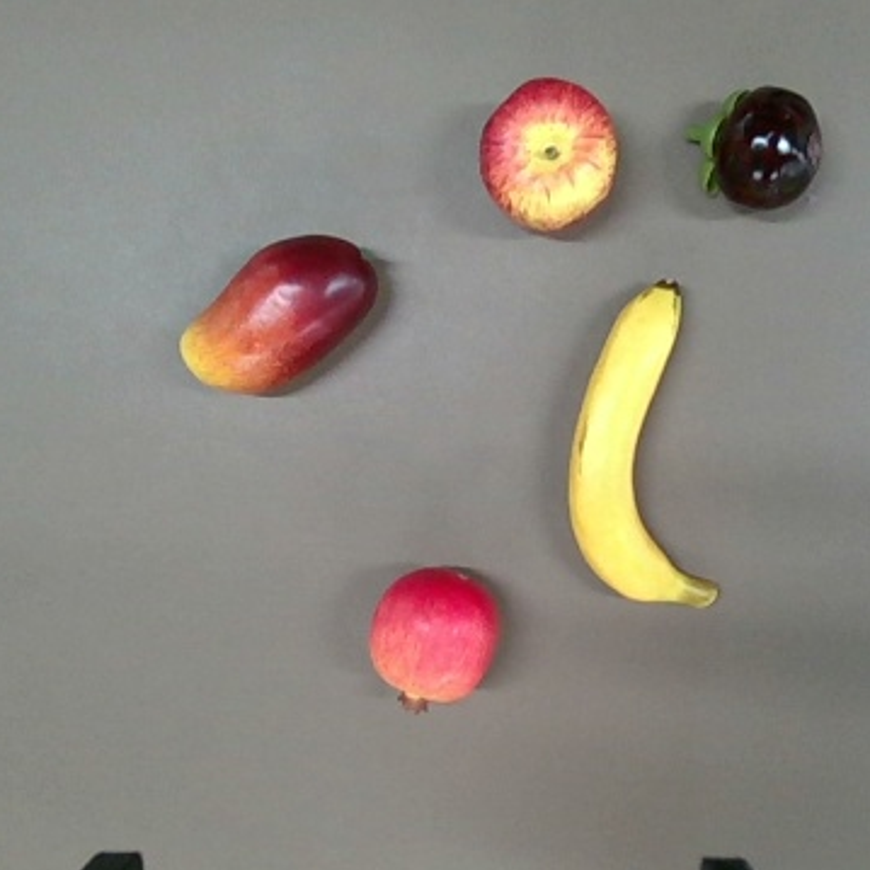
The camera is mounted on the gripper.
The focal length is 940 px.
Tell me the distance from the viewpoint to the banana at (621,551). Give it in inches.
About 21.6 in

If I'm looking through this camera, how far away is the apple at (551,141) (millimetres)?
About 481 mm

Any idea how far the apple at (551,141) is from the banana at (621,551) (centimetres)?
About 22.6 cm

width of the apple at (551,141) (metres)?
About 0.071 m

